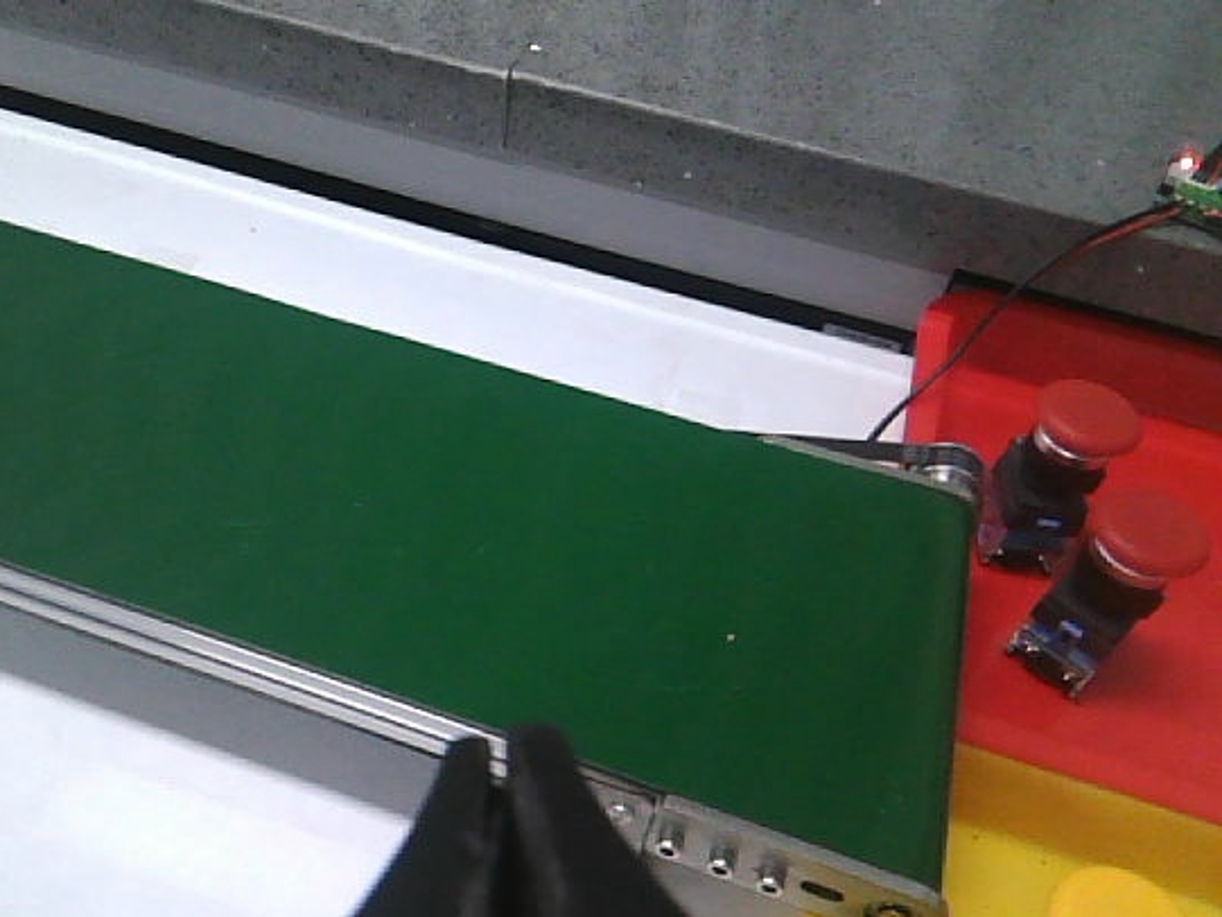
Operator: Jaw opening for the red button located at (1085, 416) in metres?
Robot: Approx. 0.035 metres
Operator: Please estimate how far the red plastic tray located at (1141, 735) lies from the yellow tray located at (1031, 825). Report lengths in metres.
Robot: Approx. 0.071 metres
